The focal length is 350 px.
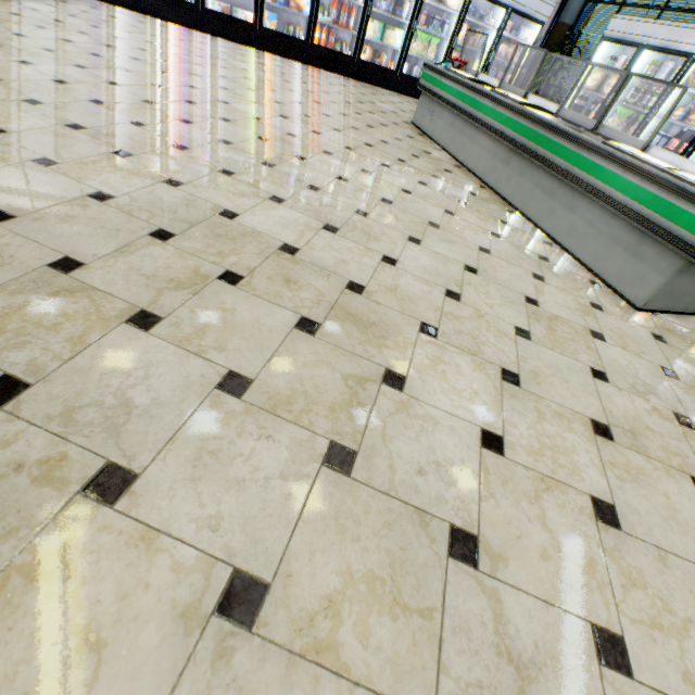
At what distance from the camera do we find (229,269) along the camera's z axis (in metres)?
1.66

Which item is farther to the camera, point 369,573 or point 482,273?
point 482,273

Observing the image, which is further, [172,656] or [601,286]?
[601,286]

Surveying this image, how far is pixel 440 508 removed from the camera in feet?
3.57

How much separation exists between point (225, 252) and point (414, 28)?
8.51m

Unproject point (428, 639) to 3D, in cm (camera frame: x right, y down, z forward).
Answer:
(20, 71, 84)

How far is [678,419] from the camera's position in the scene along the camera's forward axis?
5.84 feet

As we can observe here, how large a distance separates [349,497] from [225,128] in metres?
3.32

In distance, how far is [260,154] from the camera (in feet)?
9.35

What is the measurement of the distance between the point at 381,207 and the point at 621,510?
93.1 inches

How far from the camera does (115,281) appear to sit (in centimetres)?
140

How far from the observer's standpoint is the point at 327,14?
278 inches

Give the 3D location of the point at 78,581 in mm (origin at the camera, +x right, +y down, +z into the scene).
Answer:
(-578, 503, 747)

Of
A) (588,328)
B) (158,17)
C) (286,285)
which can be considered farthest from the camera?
(158,17)

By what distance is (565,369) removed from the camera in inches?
71.8

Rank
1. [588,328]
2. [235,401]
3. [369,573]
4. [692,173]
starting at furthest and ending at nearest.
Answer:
[692,173]
[588,328]
[235,401]
[369,573]

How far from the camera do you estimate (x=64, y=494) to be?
850 millimetres

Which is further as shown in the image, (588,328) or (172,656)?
(588,328)

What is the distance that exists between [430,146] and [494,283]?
3527 mm

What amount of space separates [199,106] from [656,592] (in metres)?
4.47

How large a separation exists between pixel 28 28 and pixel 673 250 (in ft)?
20.7

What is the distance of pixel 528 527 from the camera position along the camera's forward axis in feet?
3.69

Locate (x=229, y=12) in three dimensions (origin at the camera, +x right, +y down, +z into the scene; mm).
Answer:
(-2215, -6297, 6531)
